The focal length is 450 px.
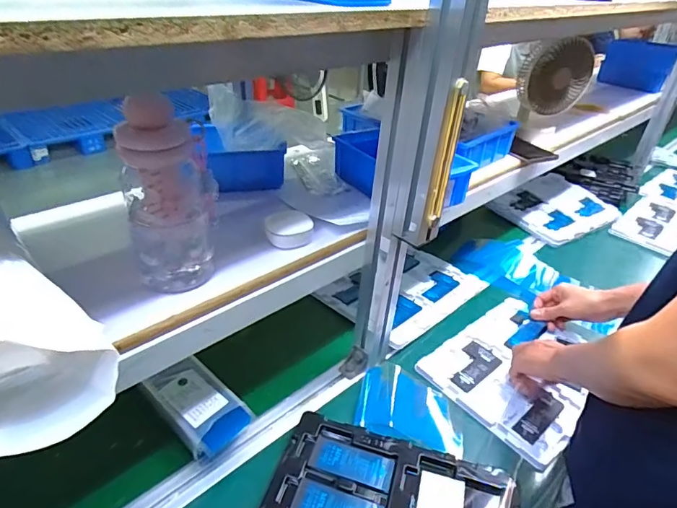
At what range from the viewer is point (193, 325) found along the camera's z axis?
461 millimetres

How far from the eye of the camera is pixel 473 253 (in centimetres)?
103.5

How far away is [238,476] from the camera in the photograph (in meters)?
0.551

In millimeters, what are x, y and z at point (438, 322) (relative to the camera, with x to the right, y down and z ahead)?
(179, 123, 807)

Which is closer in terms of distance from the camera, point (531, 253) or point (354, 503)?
point (354, 503)

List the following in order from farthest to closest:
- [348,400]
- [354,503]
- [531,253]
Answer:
[531,253], [348,400], [354,503]

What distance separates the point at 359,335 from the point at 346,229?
183 mm

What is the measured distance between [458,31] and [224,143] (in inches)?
16.54

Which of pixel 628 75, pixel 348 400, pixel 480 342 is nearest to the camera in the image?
pixel 348 400

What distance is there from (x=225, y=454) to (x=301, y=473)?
0.328ft

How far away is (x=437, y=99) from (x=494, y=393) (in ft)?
1.467

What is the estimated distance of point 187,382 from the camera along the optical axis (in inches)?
23.35

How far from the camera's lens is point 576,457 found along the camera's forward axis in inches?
20.78

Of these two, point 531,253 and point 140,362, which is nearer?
point 140,362

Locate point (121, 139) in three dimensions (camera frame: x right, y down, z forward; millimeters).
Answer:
(-193, -102, 402)

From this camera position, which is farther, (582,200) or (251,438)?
(582,200)

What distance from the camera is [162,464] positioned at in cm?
55.4

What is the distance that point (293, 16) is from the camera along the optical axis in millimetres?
331

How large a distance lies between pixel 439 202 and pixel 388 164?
74mm

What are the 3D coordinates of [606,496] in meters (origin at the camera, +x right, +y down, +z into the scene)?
(0.274, 0.248, 0.462)

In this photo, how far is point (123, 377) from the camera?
41.3cm

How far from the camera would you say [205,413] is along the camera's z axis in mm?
555

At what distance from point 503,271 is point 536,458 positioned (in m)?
0.448
